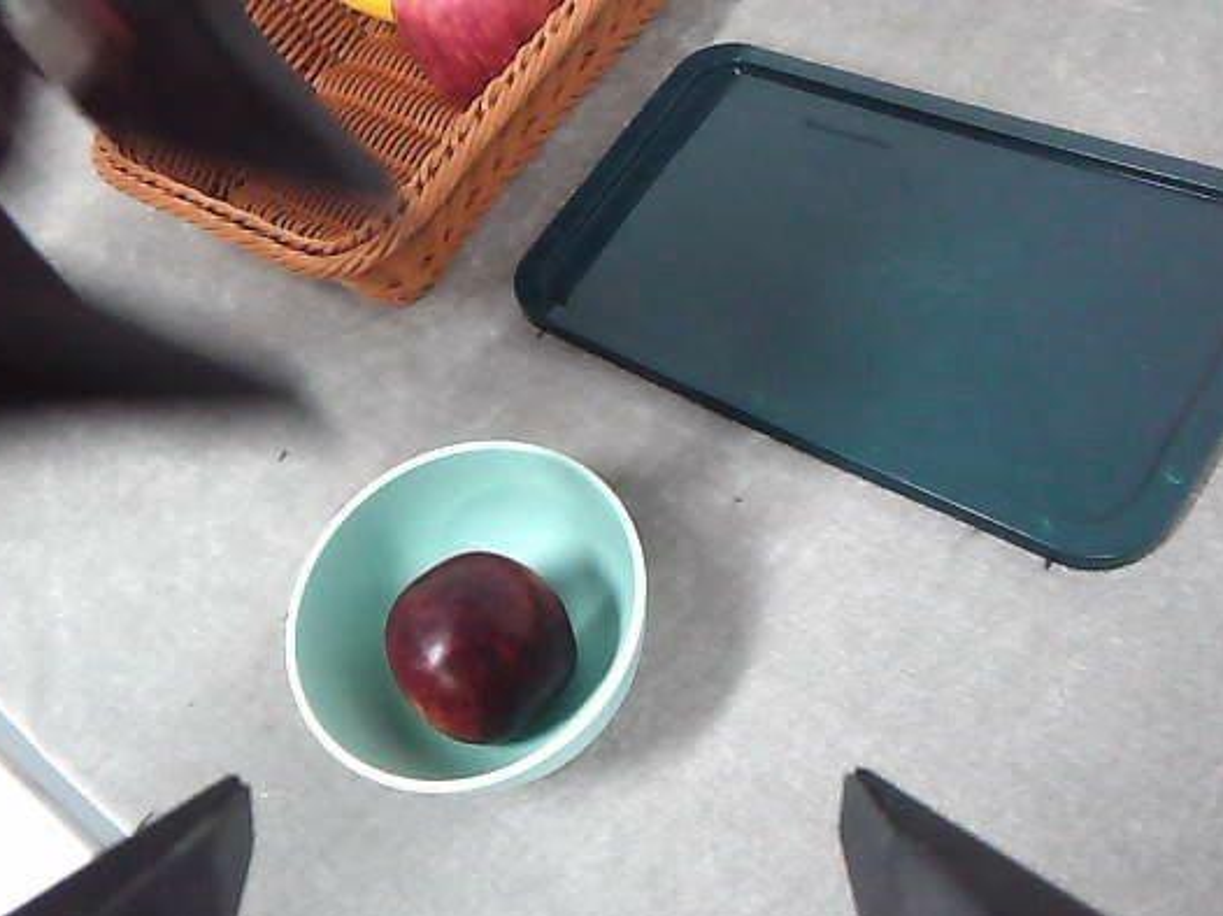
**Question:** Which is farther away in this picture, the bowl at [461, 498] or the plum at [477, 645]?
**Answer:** bowl

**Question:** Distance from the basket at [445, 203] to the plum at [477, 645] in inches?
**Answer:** 8.1

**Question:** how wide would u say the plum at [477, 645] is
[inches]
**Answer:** 2.3

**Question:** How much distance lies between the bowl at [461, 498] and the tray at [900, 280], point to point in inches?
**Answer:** 7.4

